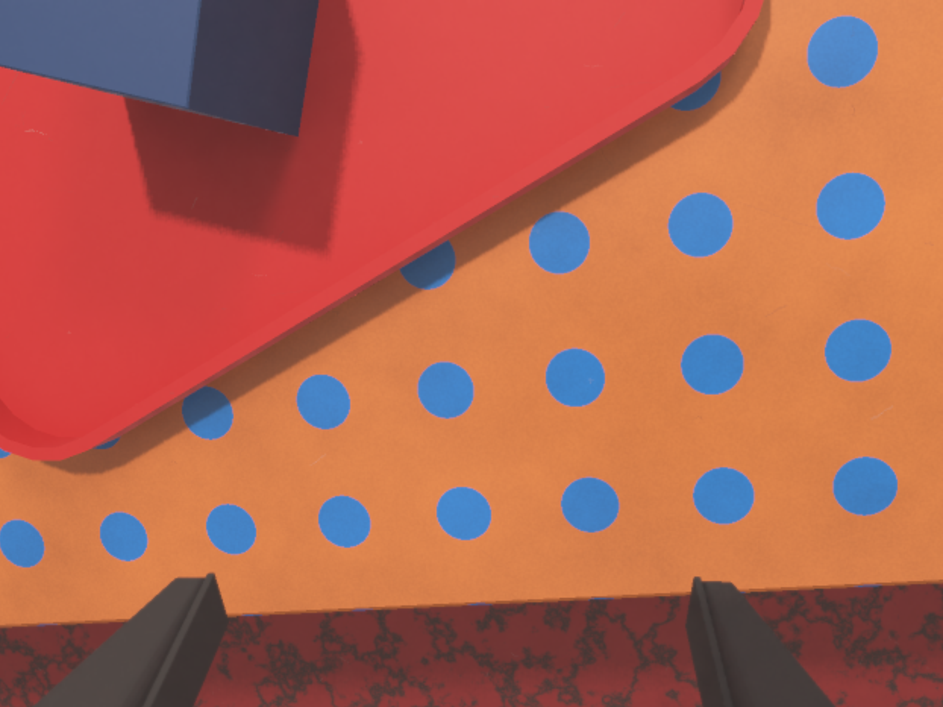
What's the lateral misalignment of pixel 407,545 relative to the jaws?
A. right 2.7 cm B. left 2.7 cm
B

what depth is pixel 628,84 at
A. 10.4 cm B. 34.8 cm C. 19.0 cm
C

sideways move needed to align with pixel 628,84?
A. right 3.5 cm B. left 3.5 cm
A

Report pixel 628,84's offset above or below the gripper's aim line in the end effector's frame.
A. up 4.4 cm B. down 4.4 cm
A

